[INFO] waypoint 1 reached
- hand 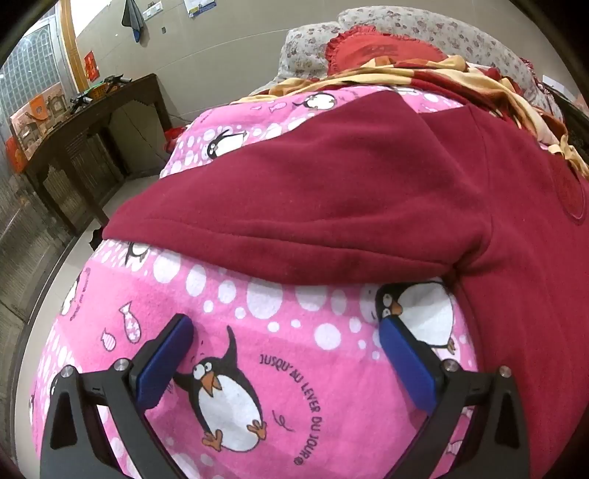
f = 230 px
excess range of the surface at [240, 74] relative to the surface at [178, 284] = 823 millimetres
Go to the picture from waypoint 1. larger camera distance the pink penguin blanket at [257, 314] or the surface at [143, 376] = the pink penguin blanket at [257, 314]
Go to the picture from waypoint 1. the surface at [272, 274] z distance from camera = 109 millimetres
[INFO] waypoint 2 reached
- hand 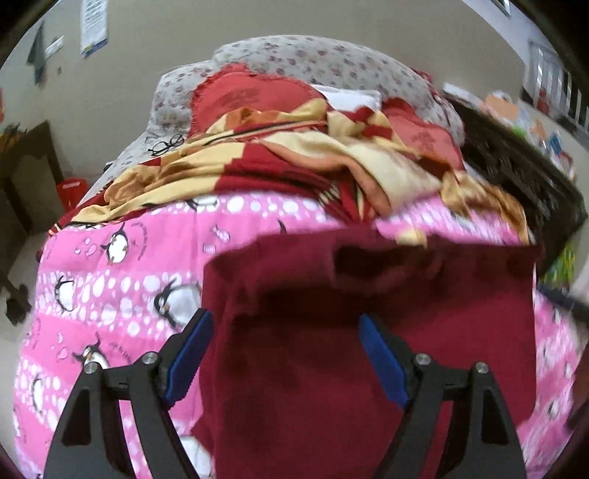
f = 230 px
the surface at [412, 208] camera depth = 270 millimetres
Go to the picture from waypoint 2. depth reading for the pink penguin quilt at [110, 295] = 178 millimetres
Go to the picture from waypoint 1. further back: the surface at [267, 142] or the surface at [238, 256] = the surface at [267, 142]
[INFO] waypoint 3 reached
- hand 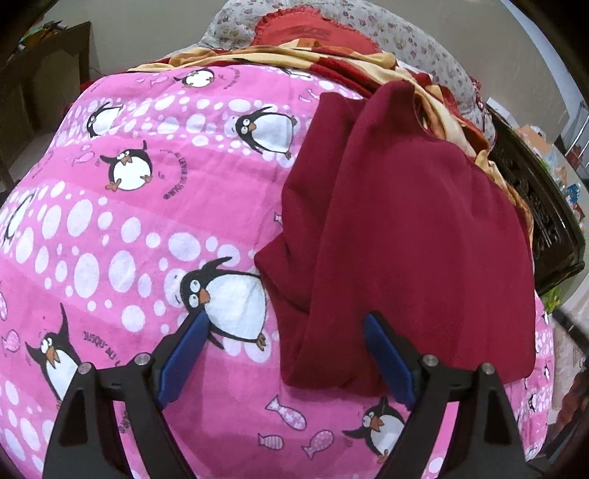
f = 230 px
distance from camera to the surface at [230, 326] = 112 millimetres
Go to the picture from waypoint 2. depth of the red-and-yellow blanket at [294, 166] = 266 millimetres
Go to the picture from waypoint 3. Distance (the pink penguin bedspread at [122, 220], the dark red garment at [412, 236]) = 183 millimetres
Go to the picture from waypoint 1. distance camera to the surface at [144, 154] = 1505 millimetres
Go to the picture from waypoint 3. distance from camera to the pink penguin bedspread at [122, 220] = 107 millimetres
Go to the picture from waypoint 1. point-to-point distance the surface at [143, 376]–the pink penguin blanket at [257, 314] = 60 millimetres
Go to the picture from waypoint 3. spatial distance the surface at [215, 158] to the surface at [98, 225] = 95 millimetres
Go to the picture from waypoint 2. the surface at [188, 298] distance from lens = 186 millimetres
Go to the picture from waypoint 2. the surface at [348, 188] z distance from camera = 253 millimetres
